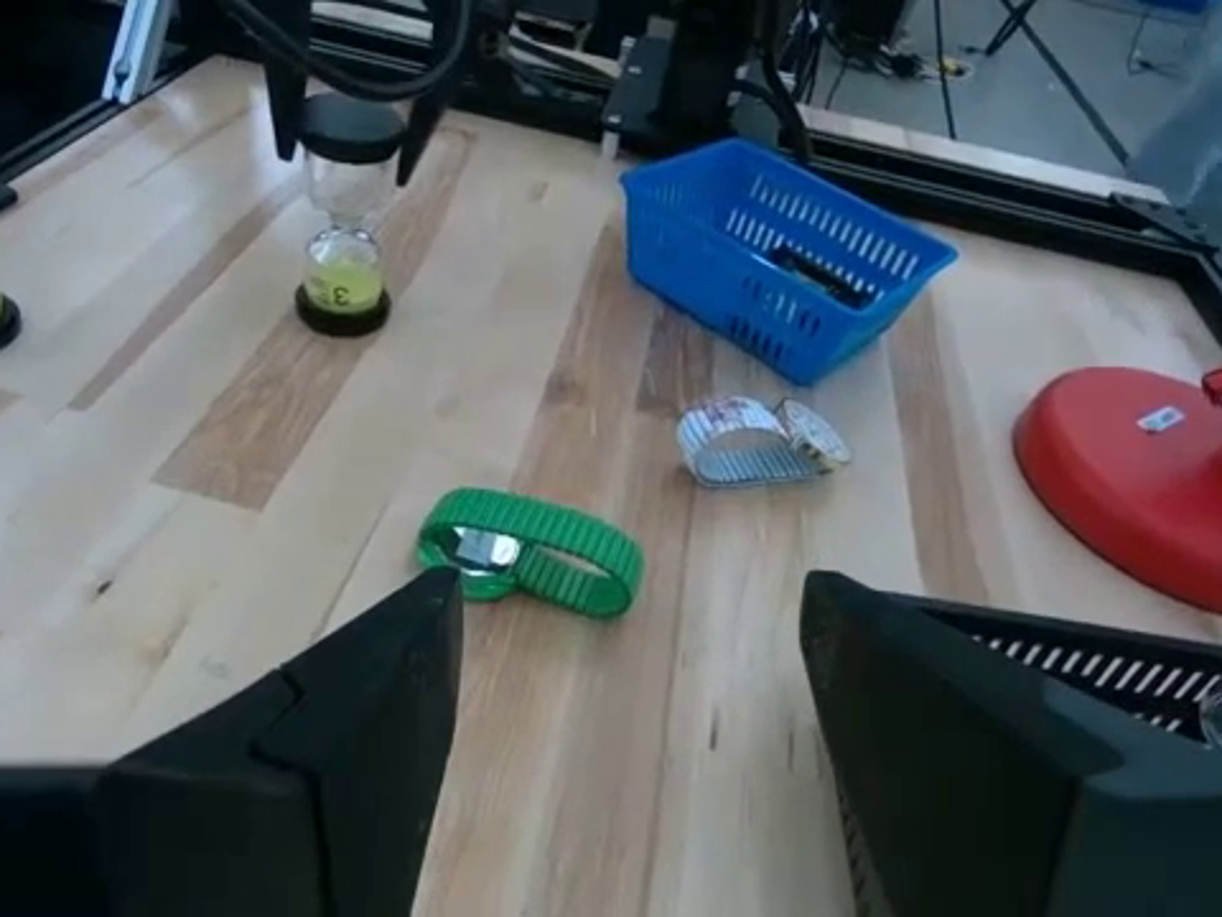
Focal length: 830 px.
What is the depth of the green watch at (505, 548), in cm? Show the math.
True span ≈ 8.2 cm
Endpoints: (421, 537), (643, 567)
Span in pixels = √((643 - 421)² + (567 - 537)²) = 224 px
Depth = focal length · true span / span in pixels = 830 · 8.2 / 224 = 30.4 cm
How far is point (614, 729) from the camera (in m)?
0.275
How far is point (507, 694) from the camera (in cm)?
27.8
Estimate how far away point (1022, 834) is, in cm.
6.3
